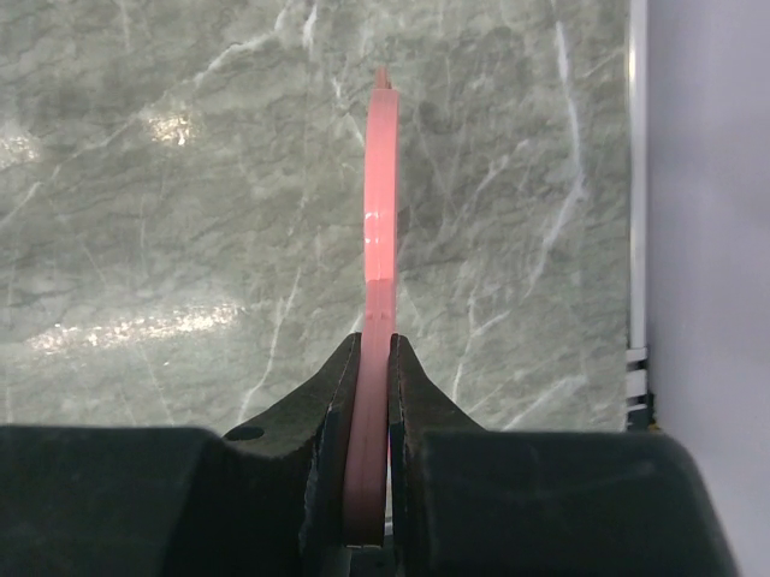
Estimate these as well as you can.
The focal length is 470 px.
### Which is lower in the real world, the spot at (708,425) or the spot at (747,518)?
spot at (708,425)

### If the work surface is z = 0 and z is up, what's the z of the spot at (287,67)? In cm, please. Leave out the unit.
0.0

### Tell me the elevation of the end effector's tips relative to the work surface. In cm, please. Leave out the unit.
14.7

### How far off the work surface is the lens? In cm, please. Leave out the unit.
28.5

